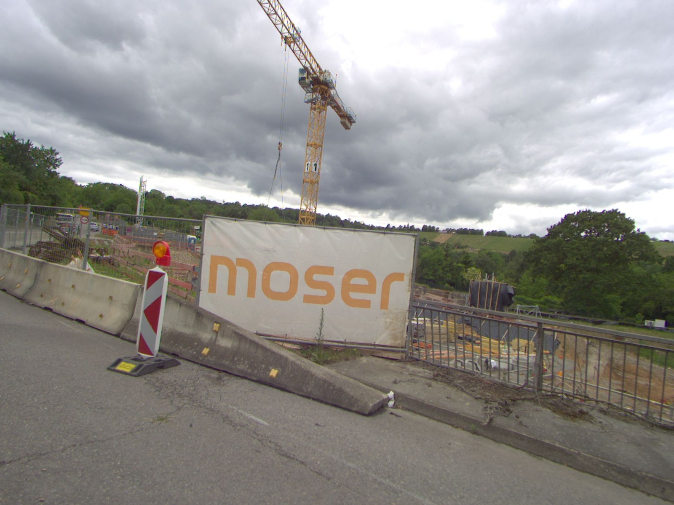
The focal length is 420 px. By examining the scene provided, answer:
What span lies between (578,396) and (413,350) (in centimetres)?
3008

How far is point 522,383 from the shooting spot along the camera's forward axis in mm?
32984

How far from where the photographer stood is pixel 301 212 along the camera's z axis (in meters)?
58.6

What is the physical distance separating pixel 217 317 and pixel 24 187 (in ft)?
228

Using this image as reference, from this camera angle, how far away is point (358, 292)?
658cm

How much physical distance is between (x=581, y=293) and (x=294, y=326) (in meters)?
85.6

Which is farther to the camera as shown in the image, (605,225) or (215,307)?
(605,225)

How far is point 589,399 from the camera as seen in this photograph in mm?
30327

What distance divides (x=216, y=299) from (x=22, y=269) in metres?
5.56

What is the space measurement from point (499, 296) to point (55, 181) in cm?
7110

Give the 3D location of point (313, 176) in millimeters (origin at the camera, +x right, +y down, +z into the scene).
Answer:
(-3399, -10468, 59547)

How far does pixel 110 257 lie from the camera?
2068cm

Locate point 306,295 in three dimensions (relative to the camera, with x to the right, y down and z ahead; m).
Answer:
(-0.49, 0.65, 6.57)

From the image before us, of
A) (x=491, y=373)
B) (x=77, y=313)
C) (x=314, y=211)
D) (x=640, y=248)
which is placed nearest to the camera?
(x=77, y=313)

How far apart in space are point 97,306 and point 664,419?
35814mm

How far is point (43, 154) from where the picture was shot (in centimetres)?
6443

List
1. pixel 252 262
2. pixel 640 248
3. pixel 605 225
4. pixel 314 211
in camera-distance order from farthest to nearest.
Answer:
pixel 605 225, pixel 640 248, pixel 314 211, pixel 252 262

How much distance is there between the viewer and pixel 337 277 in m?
6.57

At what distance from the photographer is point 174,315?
5.75 meters

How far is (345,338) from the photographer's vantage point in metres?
6.63

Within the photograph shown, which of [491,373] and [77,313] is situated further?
[491,373]

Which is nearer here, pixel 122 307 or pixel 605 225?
pixel 122 307

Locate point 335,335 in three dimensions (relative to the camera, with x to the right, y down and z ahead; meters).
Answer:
(-0.04, 1.28, 6.62)
